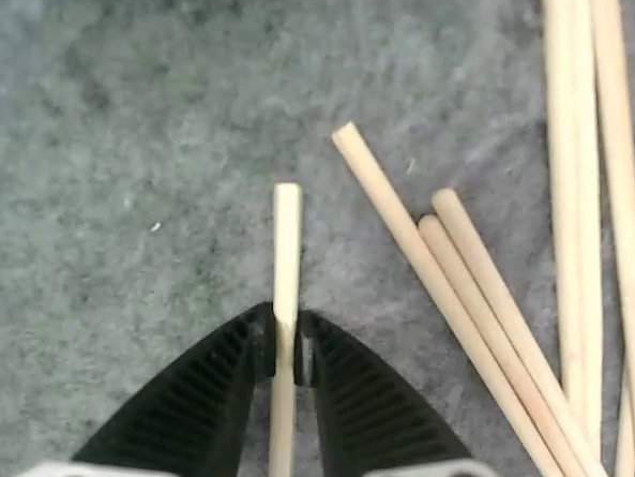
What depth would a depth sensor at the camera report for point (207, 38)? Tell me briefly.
The distance from the camera to point (207, 38) is 3.9 inches.

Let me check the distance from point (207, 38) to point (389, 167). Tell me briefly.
Point (207, 38) and point (389, 167) are 1.9 inches apart.

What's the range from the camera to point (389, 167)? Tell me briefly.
The range from the camera to point (389, 167) is 4.5 inches.

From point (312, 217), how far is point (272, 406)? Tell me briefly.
In the real scene, point (312, 217) and point (272, 406) are separated by 2.1 inches, point to point.

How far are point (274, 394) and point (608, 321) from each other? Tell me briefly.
A straight line from point (274, 394) to point (608, 321) would be 3.8 inches long.

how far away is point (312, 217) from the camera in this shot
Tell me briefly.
The camera is separated from point (312, 217) by 4.5 inches.

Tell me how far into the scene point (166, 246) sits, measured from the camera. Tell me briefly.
The depth of point (166, 246) is 4.4 inches.

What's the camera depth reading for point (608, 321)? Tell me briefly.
In this image, the depth of point (608, 321) is roughly 5.4 inches.

